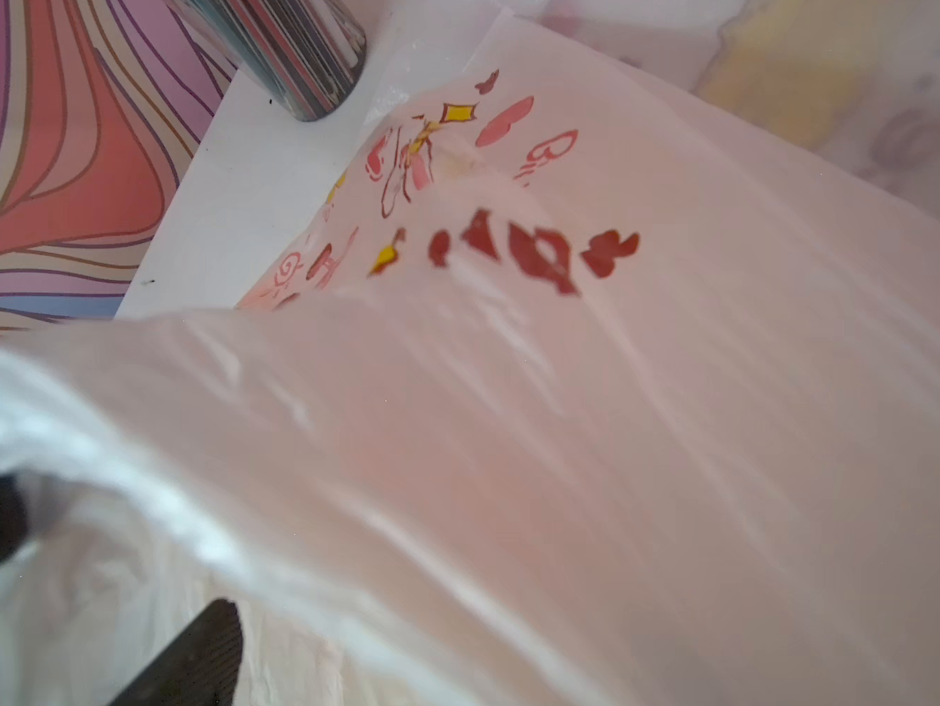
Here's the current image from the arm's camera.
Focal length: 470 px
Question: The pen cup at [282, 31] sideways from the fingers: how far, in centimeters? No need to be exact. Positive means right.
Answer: -10

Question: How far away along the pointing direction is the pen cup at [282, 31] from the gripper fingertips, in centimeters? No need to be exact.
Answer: 31

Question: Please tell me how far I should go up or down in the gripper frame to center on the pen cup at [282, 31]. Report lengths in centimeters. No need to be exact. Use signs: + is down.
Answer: -13

